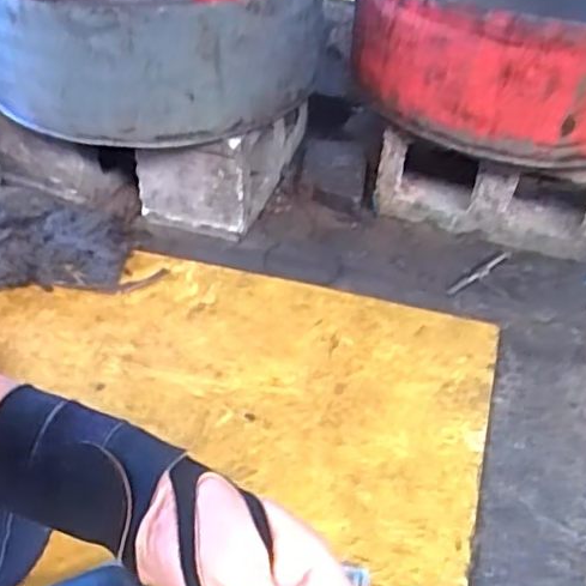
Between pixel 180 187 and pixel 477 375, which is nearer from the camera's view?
pixel 477 375

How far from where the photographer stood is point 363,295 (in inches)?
44.13

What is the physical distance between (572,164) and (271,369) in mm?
524

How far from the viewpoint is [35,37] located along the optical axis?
39.41 inches

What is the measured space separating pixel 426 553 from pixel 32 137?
35.15 inches

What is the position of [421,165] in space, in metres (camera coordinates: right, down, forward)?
(0.218, -0.213, 1.279)

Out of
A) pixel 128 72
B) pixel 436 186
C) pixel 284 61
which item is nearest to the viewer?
pixel 128 72

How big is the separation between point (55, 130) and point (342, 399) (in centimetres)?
56.9

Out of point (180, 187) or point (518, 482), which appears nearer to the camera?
point (518, 482)

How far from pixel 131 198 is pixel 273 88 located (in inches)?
13.58

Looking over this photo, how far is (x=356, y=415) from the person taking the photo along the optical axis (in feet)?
3.110

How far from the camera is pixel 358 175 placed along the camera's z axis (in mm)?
1279

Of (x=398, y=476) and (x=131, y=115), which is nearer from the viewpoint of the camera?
(x=398, y=476)

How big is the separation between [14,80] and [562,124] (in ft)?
2.526

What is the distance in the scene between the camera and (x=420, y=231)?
1219 mm

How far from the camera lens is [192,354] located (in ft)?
3.365

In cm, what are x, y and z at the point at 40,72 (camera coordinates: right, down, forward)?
(-34.6, -29.9, 103.6)

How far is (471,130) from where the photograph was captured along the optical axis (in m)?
1.061

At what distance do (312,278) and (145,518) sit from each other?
0.905m

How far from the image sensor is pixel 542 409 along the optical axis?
0.965 metres

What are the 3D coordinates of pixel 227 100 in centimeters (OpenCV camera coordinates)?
(-9.4, -27.0, 107.2)

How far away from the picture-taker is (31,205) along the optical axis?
4.050 ft

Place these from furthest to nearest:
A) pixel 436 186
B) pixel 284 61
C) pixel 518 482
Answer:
pixel 436 186 > pixel 284 61 > pixel 518 482
